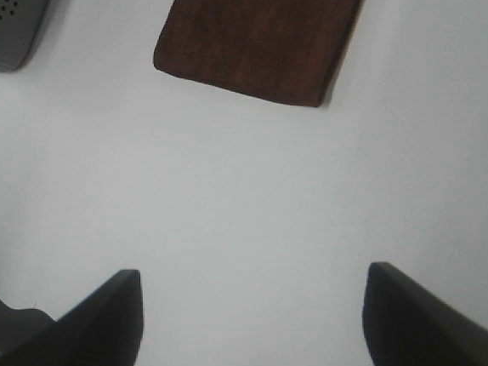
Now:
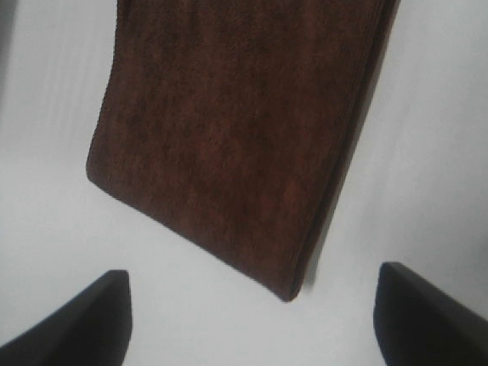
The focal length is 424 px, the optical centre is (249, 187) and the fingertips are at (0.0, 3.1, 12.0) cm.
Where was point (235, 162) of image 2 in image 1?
[278, 32]
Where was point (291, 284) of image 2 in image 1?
[317, 96]
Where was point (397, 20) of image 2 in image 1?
out of view
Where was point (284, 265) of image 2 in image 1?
[314, 83]
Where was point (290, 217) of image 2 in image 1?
[317, 57]
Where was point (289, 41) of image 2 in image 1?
out of view
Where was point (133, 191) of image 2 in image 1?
[194, 66]
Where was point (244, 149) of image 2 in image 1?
[285, 23]
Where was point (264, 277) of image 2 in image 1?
[299, 95]
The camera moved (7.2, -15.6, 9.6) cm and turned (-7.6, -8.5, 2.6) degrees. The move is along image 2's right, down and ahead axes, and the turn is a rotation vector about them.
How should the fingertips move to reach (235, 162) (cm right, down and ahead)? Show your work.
Match in image 1: (278, 32)
Lens distortion: small
With the camera's turn undone = (278, 32) rotated by (7.6, 8.5, -2.6) degrees = (337, -42)
Shift in y = -42 - 162 = -204 px
Pixels from centre = -42 - 187 = -229 px
Depth = (focal length * move down - pixels from centre * move ahead) / shift = (424 * (-15.6) - (-229) * 9.6) / (-204) = (-6614.4 - (-2198.4)) / (-204) = -4416 / (-204) = 21.6 cm
Right of the camera = (x - centre x) * depth / focal length = (235 - 249) * 21.6 / 424 = -0.7 cm
Down from the camera = (y - centre y) * depth / focal length = (162 - 187) * 21.6 / 424 = -1.3 cm
From the fingertips = (right, down, depth) - fingertips = (-0.7, -1.3, 21.6) - (0.0, 3.1, 12.0) = (-0.7, -4.4, 9.6) cm
Between the fingers? no
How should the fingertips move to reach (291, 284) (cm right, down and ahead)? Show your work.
Match in image 1: (317, 96)
Lens distortion: small
With the camera's turn undone = (317, 96) rotated by (7.6, 8.5, -2.6) degrees = (382, 26)
Shift in y = 26 - 284 = -258 px
Pixels from centre = 26 - 187 = -161 px
Depth = (focal length * move down - pixels from centre * move ahead) / shift = (424 * (-15.6) - (-161) * 9.6) / (-258) = (-6614.4 - (-1545.6)) / (-258) = -5068.8 / (-258) = 19.6 cm
Right of the camera = (x - centre x) * depth / focal length = (291 - 249) * 19.6 / 424 = 1.9 cm
Down from the camera = (y - centre y) * depth / focal length = (284 - 187) * 19.6 / 424 = 4.5 cm
From the fingertips = (right, down, depth) - fingertips = (1.9, 4.5, 19.6) - (0.0, 3.1, 12.0) = (1.9, 1.4, 7.6) cm
Between the fingers? no
